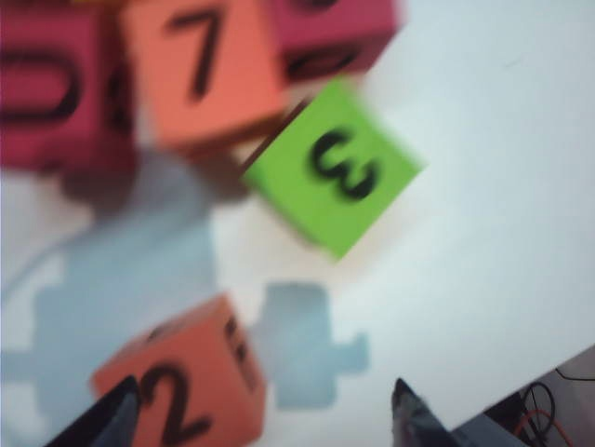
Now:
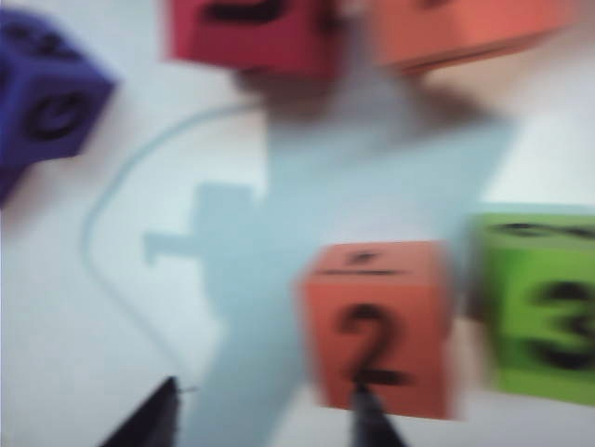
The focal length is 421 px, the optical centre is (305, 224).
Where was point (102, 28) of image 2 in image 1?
out of view
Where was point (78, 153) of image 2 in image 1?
out of view
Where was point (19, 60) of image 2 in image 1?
out of view
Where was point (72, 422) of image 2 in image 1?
out of view
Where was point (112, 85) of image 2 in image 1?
out of view
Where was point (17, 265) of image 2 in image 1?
out of view
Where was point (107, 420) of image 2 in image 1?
out of view
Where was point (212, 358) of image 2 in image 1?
out of view
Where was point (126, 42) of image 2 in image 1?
out of view
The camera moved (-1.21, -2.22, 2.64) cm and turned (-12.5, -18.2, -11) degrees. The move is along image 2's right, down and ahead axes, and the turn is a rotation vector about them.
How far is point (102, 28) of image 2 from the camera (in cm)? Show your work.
Same point in image 1: out of view, so can't triangulate
Depth ≈ 20.3 cm
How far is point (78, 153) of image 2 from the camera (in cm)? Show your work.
Same point in image 1: out of view, so can't triangulate
Depth ≈ 22.4 cm
